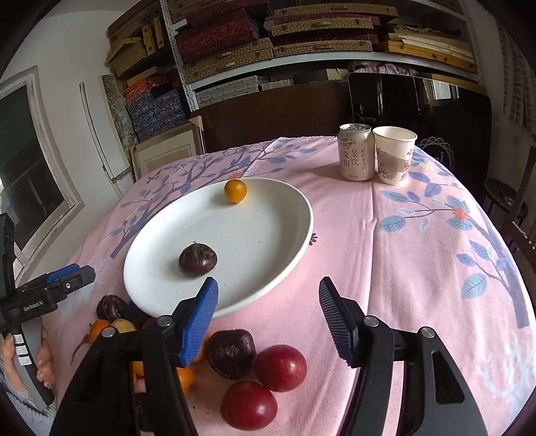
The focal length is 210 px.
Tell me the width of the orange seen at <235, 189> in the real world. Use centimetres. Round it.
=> Probably around 4 cm.
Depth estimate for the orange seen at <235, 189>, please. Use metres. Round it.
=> The camera is 0.31 m from the orange seen at <235, 189>.
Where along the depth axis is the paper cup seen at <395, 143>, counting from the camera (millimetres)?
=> Roughly 237 mm.
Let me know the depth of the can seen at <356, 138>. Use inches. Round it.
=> 11 in from the camera.
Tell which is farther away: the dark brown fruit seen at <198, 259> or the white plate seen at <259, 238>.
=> Looks like the white plate.
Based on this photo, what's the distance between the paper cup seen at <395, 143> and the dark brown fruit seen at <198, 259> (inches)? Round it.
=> It's about 12 in.
